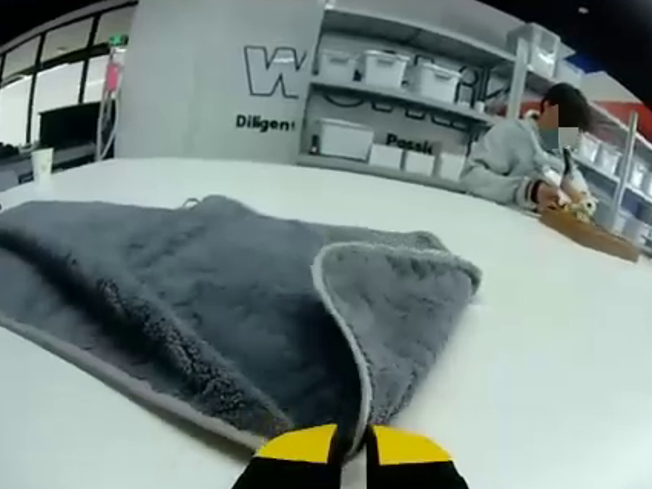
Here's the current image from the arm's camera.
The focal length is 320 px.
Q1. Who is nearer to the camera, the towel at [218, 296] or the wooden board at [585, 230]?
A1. The towel is closer.

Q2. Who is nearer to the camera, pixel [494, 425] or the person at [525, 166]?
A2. Pixel [494, 425] is closer.

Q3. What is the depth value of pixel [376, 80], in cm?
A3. I'd say 196.2 centimetres.

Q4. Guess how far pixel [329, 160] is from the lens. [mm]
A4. The depth is 2258 millimetres.

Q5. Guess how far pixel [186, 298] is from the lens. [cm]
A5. About 19.2 centimetres.

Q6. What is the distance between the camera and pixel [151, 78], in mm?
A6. It's about 2296 millimetres away.

